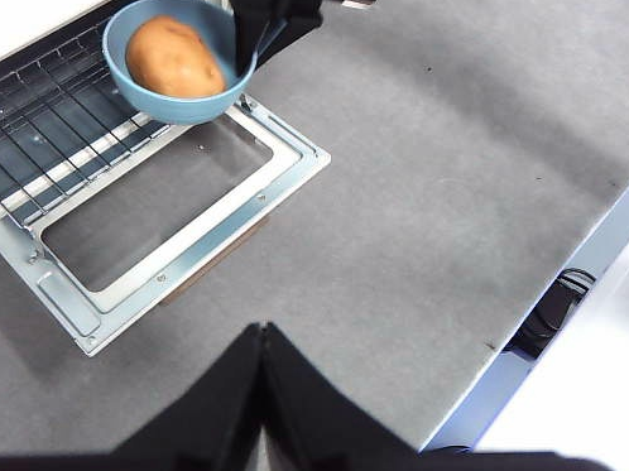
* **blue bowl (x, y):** (178,110)
